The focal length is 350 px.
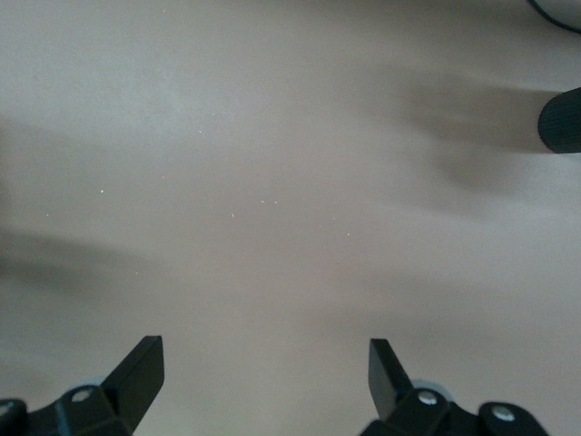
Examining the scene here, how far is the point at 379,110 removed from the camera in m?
0.55

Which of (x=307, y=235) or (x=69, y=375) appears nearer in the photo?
(x=307, y=235)

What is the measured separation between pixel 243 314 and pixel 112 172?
0.32 meters

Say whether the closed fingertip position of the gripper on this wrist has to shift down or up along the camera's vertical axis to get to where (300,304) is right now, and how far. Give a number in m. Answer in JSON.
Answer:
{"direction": "down", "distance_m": 0.085}

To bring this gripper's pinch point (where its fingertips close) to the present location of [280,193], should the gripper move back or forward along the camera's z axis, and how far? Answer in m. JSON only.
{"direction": "forward", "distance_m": 0.408}

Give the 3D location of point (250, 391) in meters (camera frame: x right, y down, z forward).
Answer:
(-0.076, 0.307, 0.622)

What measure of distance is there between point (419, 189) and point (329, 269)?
0.648ft

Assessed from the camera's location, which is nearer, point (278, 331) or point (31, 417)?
point (31, 417)

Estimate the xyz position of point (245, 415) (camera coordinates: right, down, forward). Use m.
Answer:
(-0.085, 0.353, 0.628)

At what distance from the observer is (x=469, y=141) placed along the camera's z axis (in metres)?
0.56

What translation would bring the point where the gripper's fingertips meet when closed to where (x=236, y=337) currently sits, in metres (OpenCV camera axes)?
(-0.087, 0.145, 0.444)

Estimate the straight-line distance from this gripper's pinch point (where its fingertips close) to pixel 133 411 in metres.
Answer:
0.06

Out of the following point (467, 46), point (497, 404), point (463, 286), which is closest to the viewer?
point (497, 404)

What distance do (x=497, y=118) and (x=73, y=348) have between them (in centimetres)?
81.2

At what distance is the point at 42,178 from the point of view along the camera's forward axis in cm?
57.3

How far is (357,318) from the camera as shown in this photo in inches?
23.63

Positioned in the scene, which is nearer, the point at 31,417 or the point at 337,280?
the point at 31,417

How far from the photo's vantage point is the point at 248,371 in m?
0.62

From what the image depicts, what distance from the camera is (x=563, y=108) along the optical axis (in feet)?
1.61

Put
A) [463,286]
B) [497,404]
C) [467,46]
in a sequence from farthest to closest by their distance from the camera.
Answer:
1. [463,286]
2. [467,46]
3. [497,404]

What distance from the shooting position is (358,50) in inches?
21.22

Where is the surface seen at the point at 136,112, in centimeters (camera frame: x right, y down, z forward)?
(-24.9, -17.1, 55.6)

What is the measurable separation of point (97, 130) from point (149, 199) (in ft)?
0.45

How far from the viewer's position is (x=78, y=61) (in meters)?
0.55

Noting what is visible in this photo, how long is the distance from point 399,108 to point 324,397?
509mm

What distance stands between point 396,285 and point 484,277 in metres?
0.15

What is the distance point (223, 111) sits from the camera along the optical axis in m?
0.55
